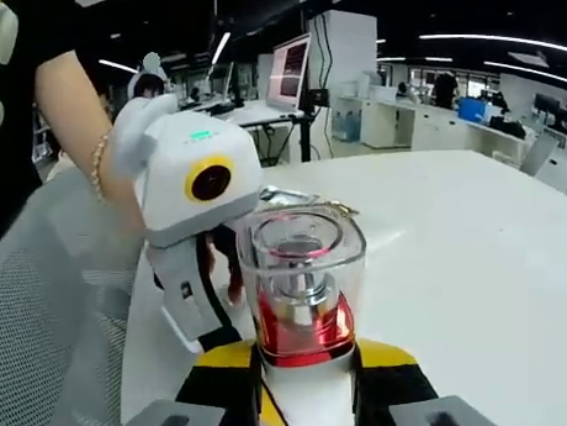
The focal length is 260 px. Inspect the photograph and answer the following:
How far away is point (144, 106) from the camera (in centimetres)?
12.2

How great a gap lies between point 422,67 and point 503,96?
6.540 ft

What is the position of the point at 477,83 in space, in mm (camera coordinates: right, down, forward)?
(4214, -3015, 4091)

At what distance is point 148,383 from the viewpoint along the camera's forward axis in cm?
18.0

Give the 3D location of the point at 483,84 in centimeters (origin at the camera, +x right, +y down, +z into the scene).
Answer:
(434.6, -299.1, 401.4)

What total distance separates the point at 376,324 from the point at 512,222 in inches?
15.72

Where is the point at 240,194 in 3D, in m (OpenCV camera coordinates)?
(-0.024, -0.010, 0.145)

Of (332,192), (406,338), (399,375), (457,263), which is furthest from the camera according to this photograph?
(332,192)

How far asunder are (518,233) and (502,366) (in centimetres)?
31.5

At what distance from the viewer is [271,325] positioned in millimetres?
87

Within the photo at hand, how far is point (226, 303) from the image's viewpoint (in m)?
0.274

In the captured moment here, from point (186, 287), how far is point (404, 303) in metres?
0.226

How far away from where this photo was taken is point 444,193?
0.505 meters

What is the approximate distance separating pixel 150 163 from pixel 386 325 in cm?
24.4

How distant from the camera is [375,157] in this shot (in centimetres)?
76.1

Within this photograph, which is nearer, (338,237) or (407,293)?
(338,237)

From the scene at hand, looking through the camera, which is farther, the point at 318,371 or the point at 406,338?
the point at 406,338

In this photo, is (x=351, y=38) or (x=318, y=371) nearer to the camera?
(x=318, y=371)

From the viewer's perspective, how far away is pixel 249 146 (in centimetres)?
13.1

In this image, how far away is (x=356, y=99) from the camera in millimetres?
3671

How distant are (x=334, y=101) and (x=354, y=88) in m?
0.418

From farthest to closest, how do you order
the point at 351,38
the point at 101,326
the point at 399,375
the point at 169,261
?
the point at 351,38 > the point at 101,326 > the point at 169,261 > the point at 399,375

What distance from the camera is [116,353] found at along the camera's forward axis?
0.213 m
